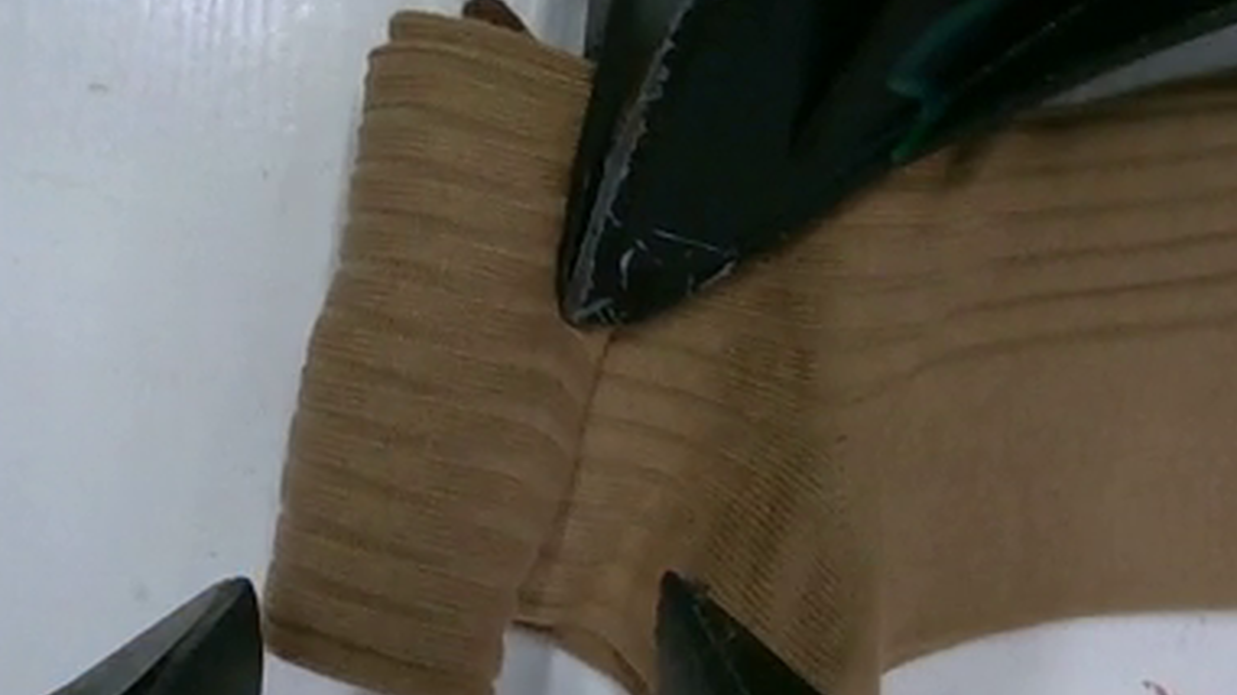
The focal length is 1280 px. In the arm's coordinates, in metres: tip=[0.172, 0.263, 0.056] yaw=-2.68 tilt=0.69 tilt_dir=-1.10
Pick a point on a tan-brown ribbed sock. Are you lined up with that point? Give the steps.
Tan-brown ribbed sock: pixel (1167, 349)
Where the gripper would land if lowered vertically: (461, 561)
Error right in the image ≈ 0.101 m
Error up in the image ≈ 0.027 m
Image right, in the arm's axes = (cos(yaw), sin(yaw)) = (cos(-2.68), sin(-2.68)) = (-0.895, -0.445)
Image up, in the arm's axes = (-sin(yaw), cos(yaw)) = (0.445, -0.895)
Move = error right × image right + error up × image up = 0.101 × (-0.895, -0.445) + 0.027 × (0.445, -0.895) = (-0.078, -0.069) m
Goal = tip + move = (0.172, 0.263) + (-0.078, -0.069) = (0.094, 0.194) m
Distance to move = √((-0.078)² + (-0.069)²) = 0.104 m
Lined up (within 0.02 m)? 0.104 ≥ 0.02, so no
